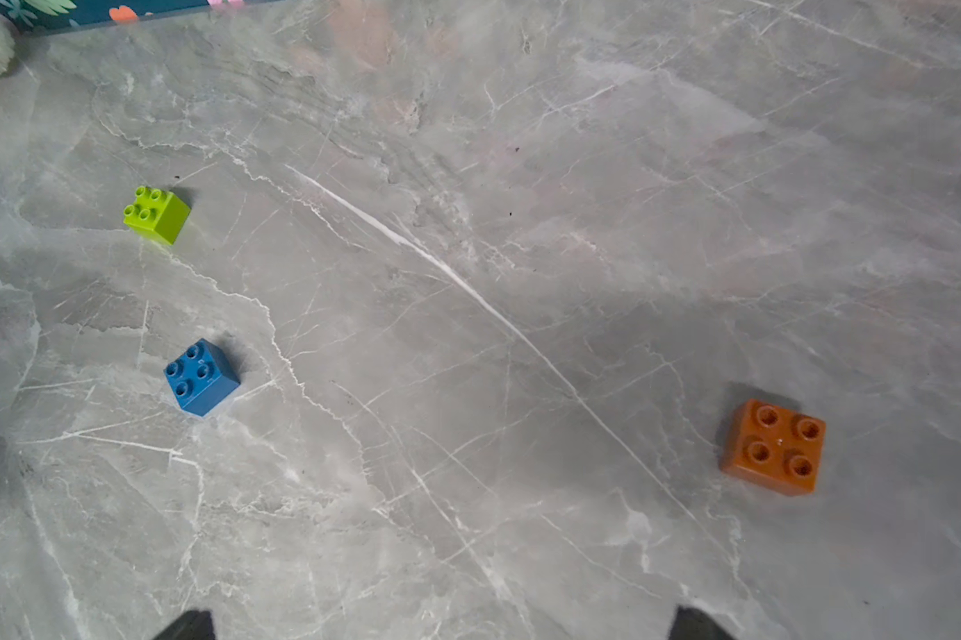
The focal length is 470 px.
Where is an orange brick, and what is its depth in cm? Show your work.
Location: (775, 445)
Edges: (764, 486), (787, 409)
Size in pixels = √((787 − 764)² + (486 − 409)²) = 80 px
True size ≈ 3.5 cm
Depth = focal length × true size ÷ size in pixels = 470 × 3.5 ÷ 80 = 20.6 cm
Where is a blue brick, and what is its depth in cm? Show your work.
Location: (200, 373)
Edges: (182, 355), (220, 401)
Size in pixels = √((220 − 182)² + (401 − 355)²) = 60 px
True size ≈ 3.6 cm
Depth = focal length × true size ÷ size in pixels = 470 × 3.6 ÷ 60 = 28.2 cm
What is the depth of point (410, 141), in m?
0.337
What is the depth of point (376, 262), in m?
0.310
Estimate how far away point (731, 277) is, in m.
0.254
